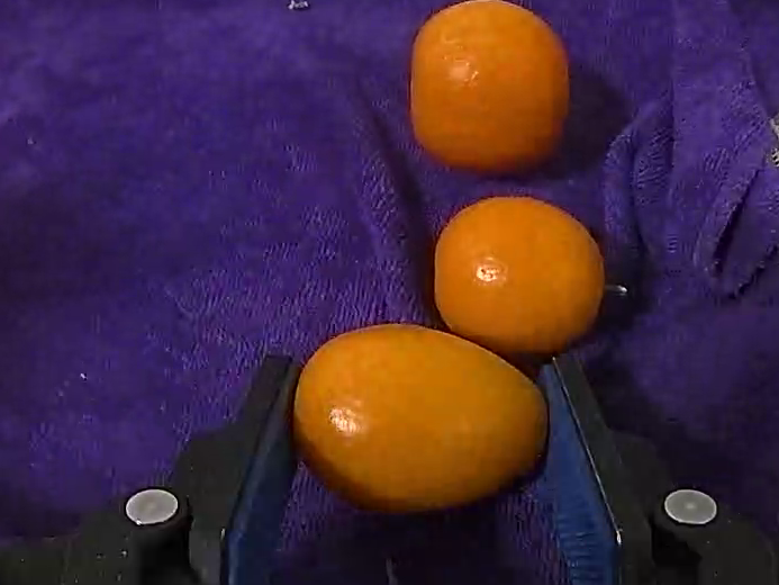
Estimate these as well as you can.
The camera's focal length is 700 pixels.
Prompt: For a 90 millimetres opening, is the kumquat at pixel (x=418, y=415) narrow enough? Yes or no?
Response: Yes.

